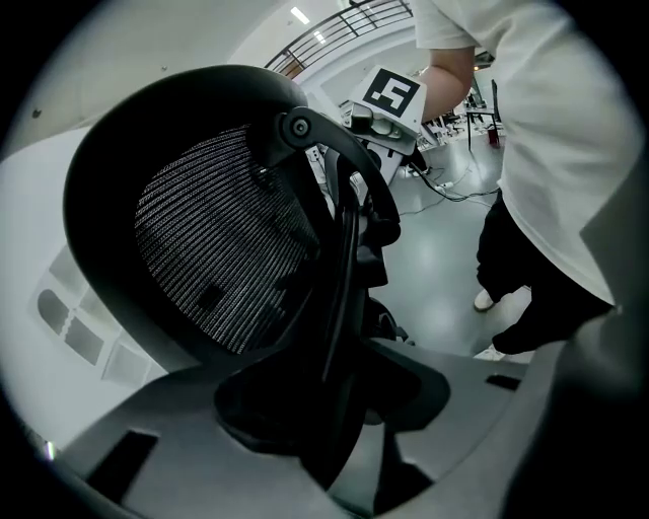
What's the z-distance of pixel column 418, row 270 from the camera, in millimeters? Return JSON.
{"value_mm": 1155}
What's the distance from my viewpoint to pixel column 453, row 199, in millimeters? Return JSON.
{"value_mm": 1384}
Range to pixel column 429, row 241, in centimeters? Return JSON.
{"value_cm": 126.2}
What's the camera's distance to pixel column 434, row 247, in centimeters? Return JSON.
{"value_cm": 119.0}
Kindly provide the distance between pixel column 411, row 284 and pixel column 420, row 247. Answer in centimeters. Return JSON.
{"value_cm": 40.2}
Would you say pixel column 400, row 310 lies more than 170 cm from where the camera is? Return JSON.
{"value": false}
